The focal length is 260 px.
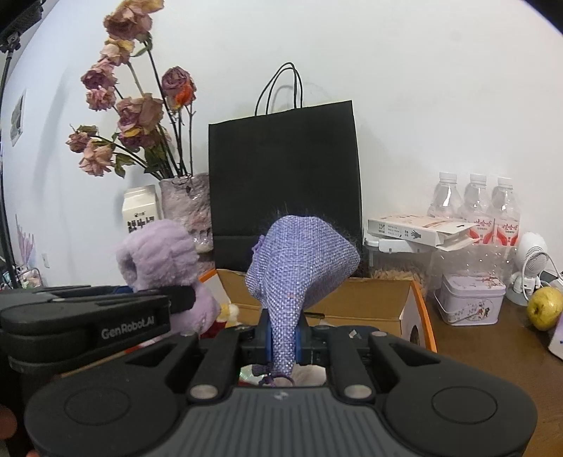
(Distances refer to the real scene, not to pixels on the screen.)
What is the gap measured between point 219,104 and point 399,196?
1.371ft

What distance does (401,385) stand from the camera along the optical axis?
0.06 m

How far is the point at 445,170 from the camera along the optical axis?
1.283 feet

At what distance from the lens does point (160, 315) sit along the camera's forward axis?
0.11 m

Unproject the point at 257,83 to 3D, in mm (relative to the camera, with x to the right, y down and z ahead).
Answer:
(-51, -348, 454)

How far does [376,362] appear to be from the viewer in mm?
76

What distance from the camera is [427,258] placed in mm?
345

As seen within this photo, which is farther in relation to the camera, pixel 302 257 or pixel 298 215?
pixel 298 215

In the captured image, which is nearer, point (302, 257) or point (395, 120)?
point (302, 257)

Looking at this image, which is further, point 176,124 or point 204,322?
point 176,124

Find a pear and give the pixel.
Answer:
(544, 308)

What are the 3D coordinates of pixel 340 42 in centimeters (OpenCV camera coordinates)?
(11.3, -40.7, 37.4)

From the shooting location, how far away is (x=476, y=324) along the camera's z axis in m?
0.32

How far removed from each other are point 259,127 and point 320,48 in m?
0.23

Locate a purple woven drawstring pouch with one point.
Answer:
(298,266)

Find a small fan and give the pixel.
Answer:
(531, 261)

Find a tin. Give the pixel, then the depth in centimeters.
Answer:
(472,299), 31.0 centimeters

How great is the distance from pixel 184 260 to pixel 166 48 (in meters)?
0.67

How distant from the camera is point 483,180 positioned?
343 millimetres

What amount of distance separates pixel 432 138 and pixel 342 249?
38.6 cm

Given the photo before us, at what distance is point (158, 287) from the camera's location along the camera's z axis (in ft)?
0.51
